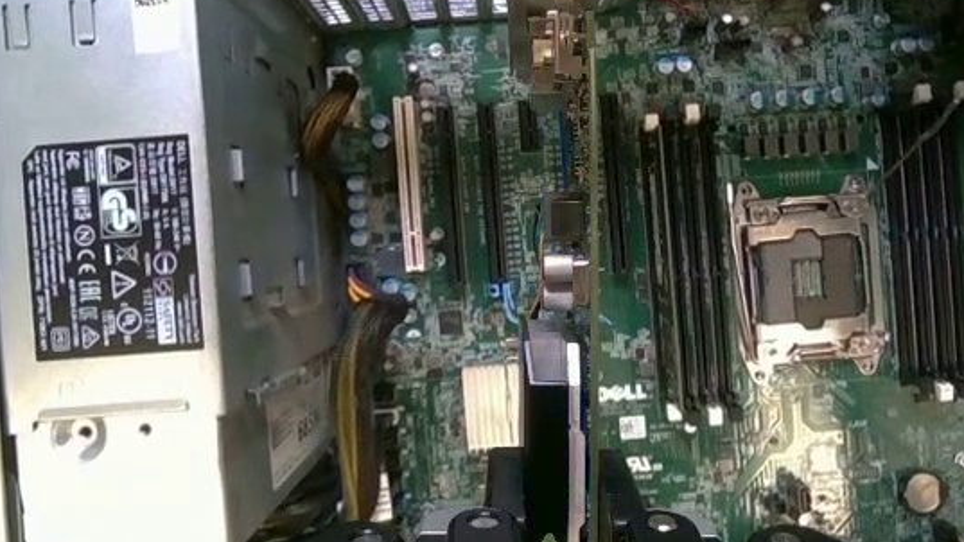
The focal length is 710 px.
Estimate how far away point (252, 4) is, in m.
0.26
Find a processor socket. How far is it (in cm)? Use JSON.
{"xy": [806, 250], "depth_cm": 35.6}
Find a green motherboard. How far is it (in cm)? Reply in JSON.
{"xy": [790, 79], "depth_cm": 35.7}
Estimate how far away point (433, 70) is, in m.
0.36
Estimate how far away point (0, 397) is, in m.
0.21
